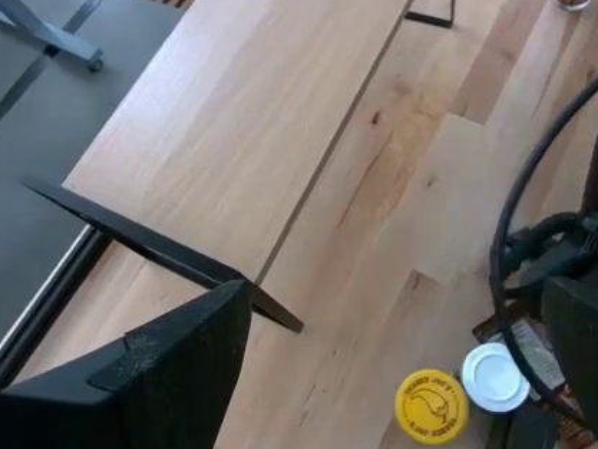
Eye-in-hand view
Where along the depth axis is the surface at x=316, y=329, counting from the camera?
45.2 cm.
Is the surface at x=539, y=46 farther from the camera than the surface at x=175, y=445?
Yes.
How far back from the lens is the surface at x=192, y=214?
35.9 cm.
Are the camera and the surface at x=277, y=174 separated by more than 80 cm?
No.
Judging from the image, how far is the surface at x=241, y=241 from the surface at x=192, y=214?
4.7 cm.
